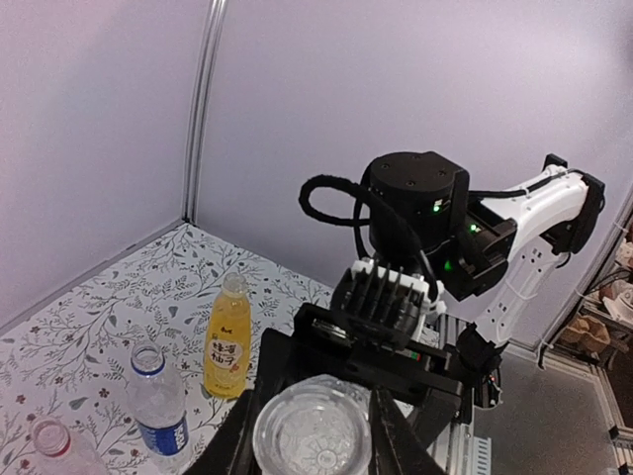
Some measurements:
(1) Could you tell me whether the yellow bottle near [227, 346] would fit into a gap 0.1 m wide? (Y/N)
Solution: Y
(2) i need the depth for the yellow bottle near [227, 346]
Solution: 405 mm
